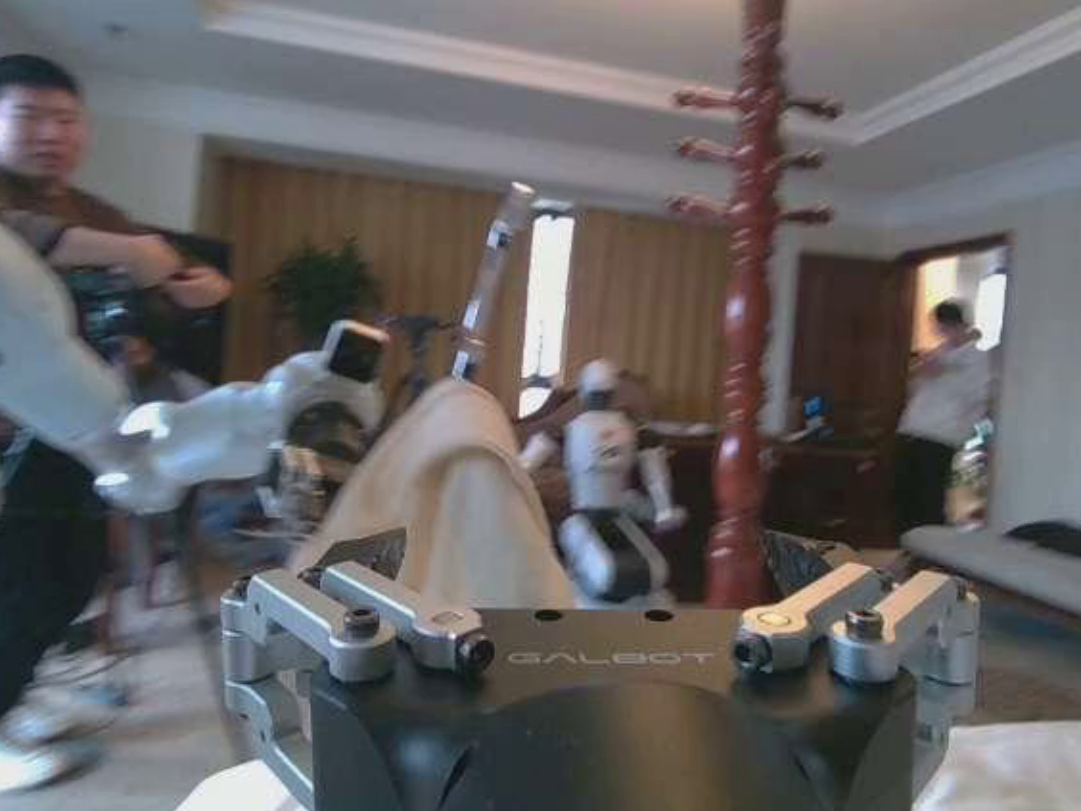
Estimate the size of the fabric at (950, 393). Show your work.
Actual span ≈ 57.9 cm
Opposite edges: (937, 439), (964, 345)
Span in the image = √((964 - 937)² + (439 - 345)²) = 98 px
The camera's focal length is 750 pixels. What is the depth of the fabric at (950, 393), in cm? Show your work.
Depth = focal length × actual span / span in the image = 750 × 57.9 / 98 = 443.1 cm
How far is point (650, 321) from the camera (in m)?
5.737
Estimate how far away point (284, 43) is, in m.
3.492
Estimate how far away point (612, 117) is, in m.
4.170
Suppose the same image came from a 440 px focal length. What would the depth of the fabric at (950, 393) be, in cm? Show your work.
Depth = focal length × actual span / span in the image = 440 × 57.9 / 98 = 260.0 cm
